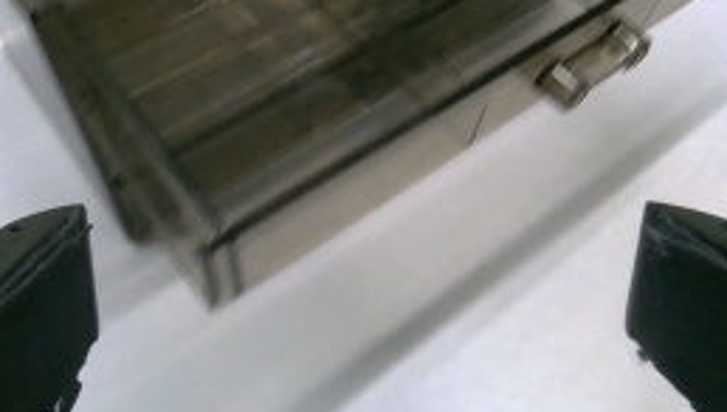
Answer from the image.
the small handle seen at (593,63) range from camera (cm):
16.5
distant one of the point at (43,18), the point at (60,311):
point at (43,18)
